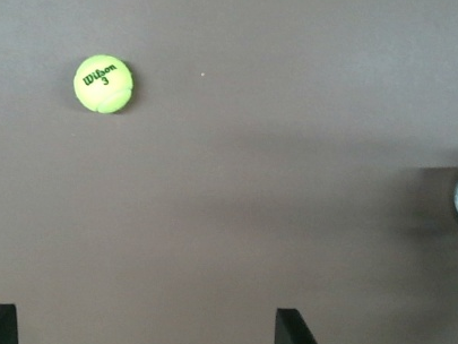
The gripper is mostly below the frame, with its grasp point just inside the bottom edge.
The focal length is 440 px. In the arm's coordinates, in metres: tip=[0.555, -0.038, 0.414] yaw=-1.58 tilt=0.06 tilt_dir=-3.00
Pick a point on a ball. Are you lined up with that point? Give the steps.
Ball: pixel (104, 79)
Where the gripper would land: (164, 167)
Offset right in the picture ≈ -0.065 m
Offset up in the picture ≈ 0.111 m
Picture right, in the arm's axes = (cos(yaw), sin(yaw)) = (cos(-1.58), sin(-1.58)) = (-0.009, -1.000)
Picture up, in the arm's axes = (-sin(yaw), cos(yaw)) = (1.000, -0.009)
Move = offset right × picture right + offset up × picture up = -0.065 × (-0.009, -1.000) + 0.111 × (1.000, -0.009) = (0.112, 0.064) m
New position = tip + move = (0.555, -0.038) + (0.112, 0.064) = (0.667, 0.026) m
Length of the move = √(0.112² + 0.064²) = 0.129 m
Lined up (within 0.02 m)? 0.129 ≥ 0.02, so no
